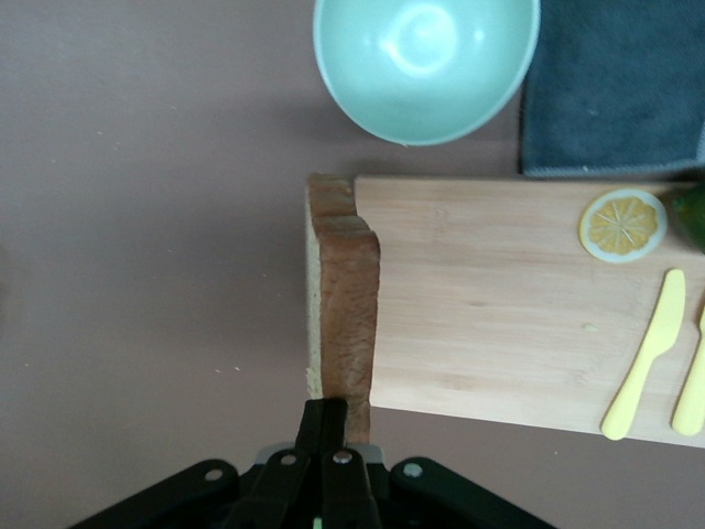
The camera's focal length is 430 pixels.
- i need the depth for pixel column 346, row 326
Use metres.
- About 0.142 metres.
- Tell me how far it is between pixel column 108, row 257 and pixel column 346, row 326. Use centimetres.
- About 39.9 centimetres.
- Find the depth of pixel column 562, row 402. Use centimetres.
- About 39.4 centimetres.
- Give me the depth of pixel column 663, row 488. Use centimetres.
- About 42.0 centimetres.
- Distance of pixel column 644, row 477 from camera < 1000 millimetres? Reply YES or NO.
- YES.
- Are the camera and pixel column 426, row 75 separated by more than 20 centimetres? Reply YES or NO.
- YES.
